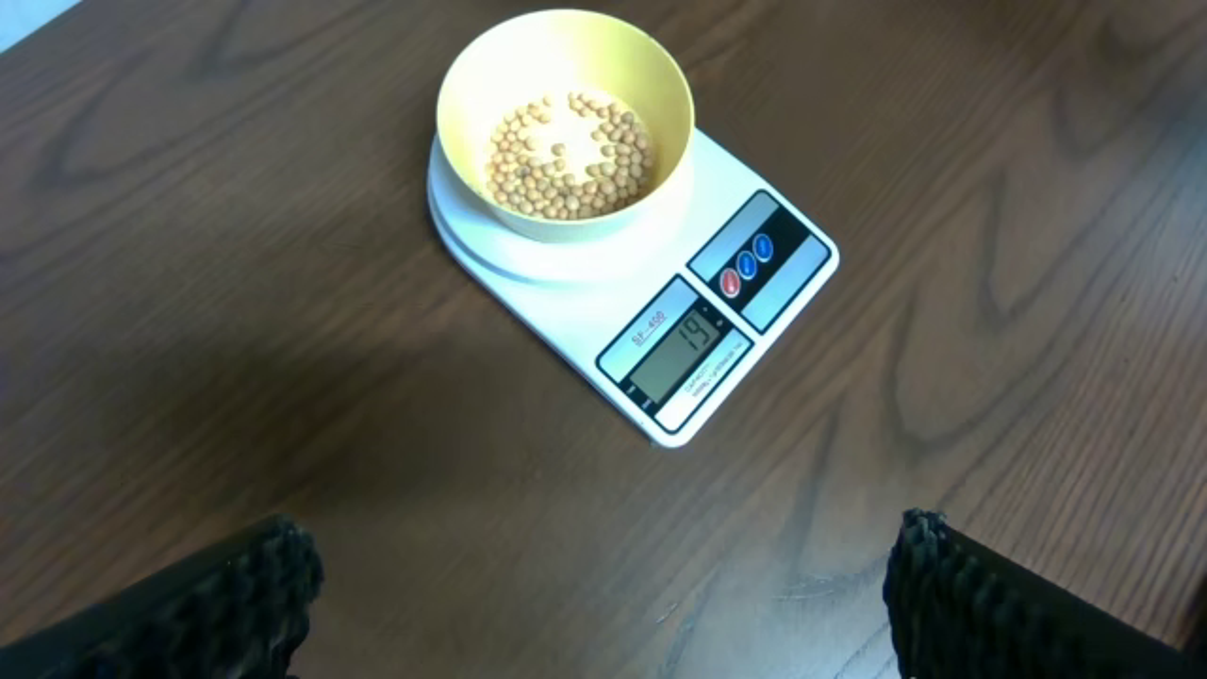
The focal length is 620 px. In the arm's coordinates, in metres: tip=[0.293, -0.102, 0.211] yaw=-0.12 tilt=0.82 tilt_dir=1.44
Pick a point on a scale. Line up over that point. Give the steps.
Scale: at (664, 302)
Going straight down, the gripper lands at: (595, 566)
Gap right in the image ≈ 0.034 m
Gap up in the image ≈ 0.129 m
Image right, in the arm's axes = (cos(yaw), sin(yaw)) = (cos(-0.12), sin(-0.12)) = (0.993, -0.120)
Image up, in the arm's axes = (-sin(yaw), cos(yaw)) = (0.120, 0.993)
Move = gap right * image right + gap up * image up = 0.034 * (0.993, -0.120) + 0.129 * (0.120, 0.993) = (0.049, 0.124) m
Target = tip + move = (0.293, -0.102) + (0.049, 0.124) = (0.342, 0.022) m
Length of the move = sqrt(0.049^2 + 0.124^2) = 0.133 m
Lined up already (within 0.02 m)? 0.133 >= 0.02, so no
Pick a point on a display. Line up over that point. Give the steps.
Display: at (693, 336)
Going straight down, the gripper lands at: (595, 566)
Gap right in the image ≈ 0.048 m
Gap up in the image ≈ 0.113 m
Image right, in the arm's axes = (cos(yaw), sin(yaw)) = (cos(-0.12), sin(-0.12)) = (0.993, -0.120)
Image up, in the arm's axes = (-sin(yaw), cos(yaw)) = (0.120, 0.993)
Move = gap right * image right + gap up * image up = 0.048 * (0.993, -0.120) + 0.113 * (0.120, 0.993) = (0.061, 0.106) m
Target = tip + move = (0.293, -0.102) + (0.061, 0.106) = (0.354, 0.004) m
Length of the move = sqrt(0.061^2 + 0.106^2) = 0.122 m
Lined up already (within 0.02 m)? 0.122 >= 0.02, so no
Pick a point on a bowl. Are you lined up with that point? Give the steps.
Bowl: at (559, 49)
Going straight down, the gripper lands at: (595, 566)
Gap right in the image ≈ -0.024 m
Gap up in the image ≈ 0.249 m
Image right, in the arm's axes = (cos(yaw), sin(yaw)) = (cos(-0.12), sin(-0.12)) = (0.993, -0.120)
Image up, in the arm's axes = (-sin(yaw), cos(yaw)) = (0.120, 0.993)
Move = gap right * image right + gap up * image up = -0.024 * (0.993, -0.120) + 0.249 * (0.120, 0.993) = (0.006, 0.250) m
Target = tip + move = (0.293, -0.102) + (0.006, 0.250) = (0.299, 0.148) m
Length of the move = sqrt(0.006^2 + 0.250^2) = 0.250 m
Lined up (within 0.02 m)? 0.250 >= 0.02, so no
